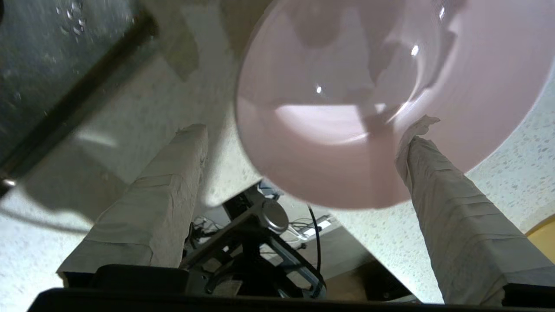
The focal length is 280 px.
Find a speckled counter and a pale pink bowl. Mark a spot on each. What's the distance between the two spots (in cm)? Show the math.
Speckled counter: pixel (498, 182), depth ≈ 21.4 cm
Pale pink bowl: pixel (368, 99), depth ≈ 15.5 cm
Difference across the image ≈ 13.1 cm
Depth difference = 21.4 - 15.5 = 5.9 cm
Total distance = √(difference across the image² + depth difference²) = √(13.1² + 5.9²) = 14.4 cm
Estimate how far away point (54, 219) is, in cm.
20.9
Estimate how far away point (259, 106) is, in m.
0.136
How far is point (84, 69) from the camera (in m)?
0.350
